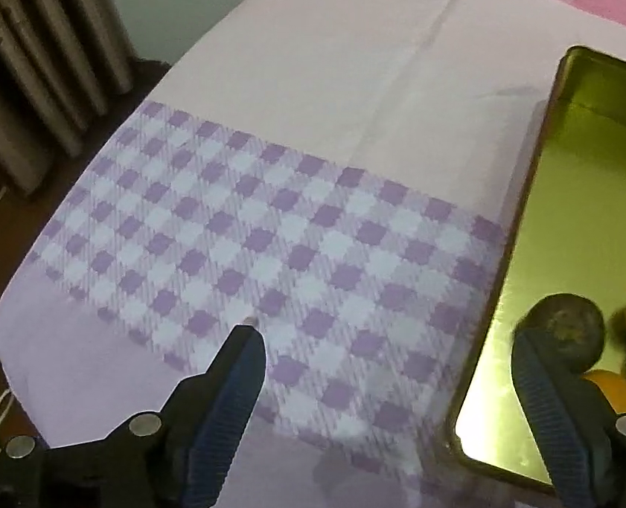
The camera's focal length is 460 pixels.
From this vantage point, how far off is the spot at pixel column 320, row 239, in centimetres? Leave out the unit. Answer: 22.9
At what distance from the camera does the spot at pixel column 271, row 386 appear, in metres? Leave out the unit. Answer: 0.201
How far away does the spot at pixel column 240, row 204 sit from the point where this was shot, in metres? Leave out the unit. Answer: 0.245
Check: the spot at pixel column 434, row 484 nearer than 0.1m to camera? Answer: no
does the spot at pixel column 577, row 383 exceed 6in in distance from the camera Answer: no
